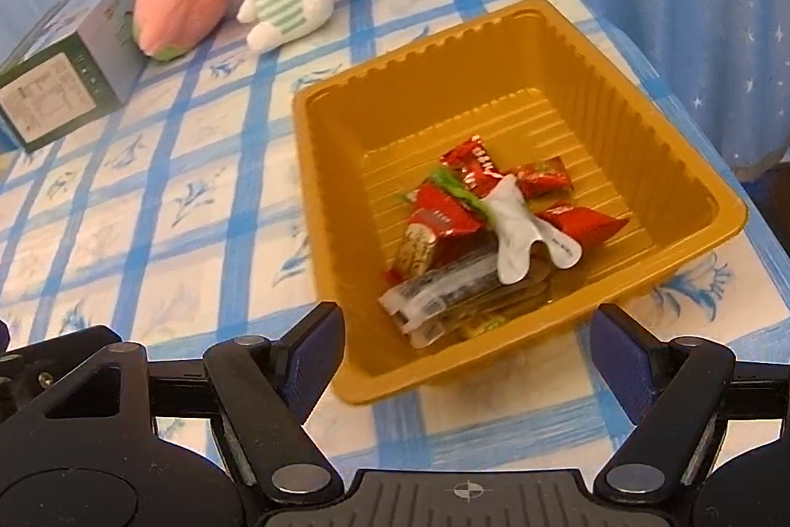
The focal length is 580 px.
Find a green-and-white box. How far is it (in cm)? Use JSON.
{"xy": [72, 71], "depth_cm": 60.4}
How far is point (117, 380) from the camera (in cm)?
7.6
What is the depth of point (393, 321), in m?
0.323
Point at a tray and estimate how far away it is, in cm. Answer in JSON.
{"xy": [517, 78], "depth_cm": 45.8}
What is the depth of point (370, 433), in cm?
29.2
